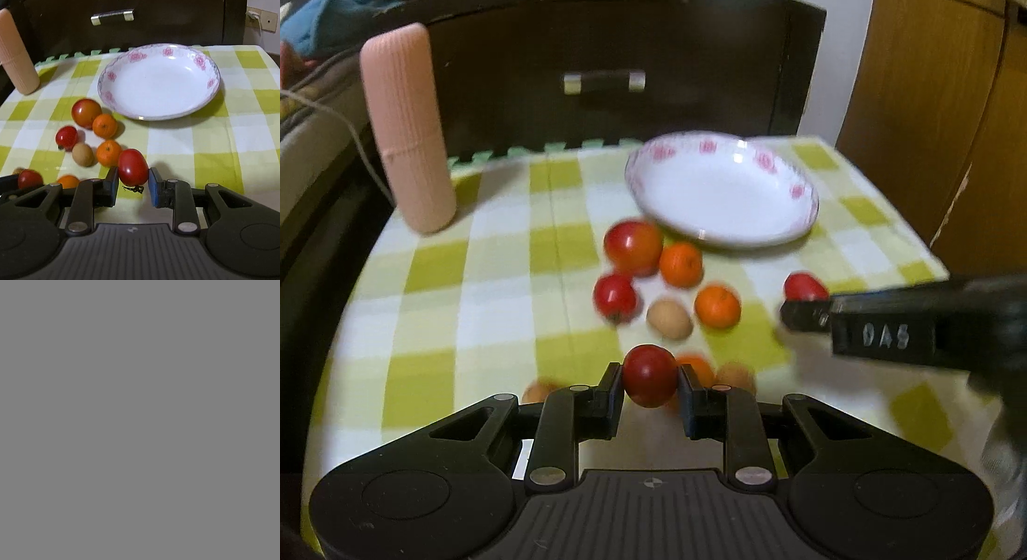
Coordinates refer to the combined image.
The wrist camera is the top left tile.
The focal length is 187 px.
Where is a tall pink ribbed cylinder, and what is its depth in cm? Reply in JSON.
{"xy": [12, 52], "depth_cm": 27.5}
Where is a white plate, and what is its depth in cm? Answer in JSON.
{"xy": [156, 89], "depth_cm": 28.5}
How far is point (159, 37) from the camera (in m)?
0.363
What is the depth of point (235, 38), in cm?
31.8
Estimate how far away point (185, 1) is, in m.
0.291
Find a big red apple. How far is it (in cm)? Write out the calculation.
Location: (86, 112)
Endpoints: (77, 124), (93, 100)
Size in the image = sqrt((93 - 77)^2 + (124 - 100)^2) = 29 px
Real size: about 4.1 cm
Distance from the camera = focal length * real size / size in the image = 187 * 4.1 / 29 = 26.4 cm
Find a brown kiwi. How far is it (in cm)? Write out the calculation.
Location: (82, 155)
Endpoints: (83, 143), (83, 166)
Size in the image = 166 - 143 = 23 px
Real size: about 2.9 cm
Distance from the camera = focal length * real size / size in the image = 187 * 2.9 / 23 = 23.6 cm
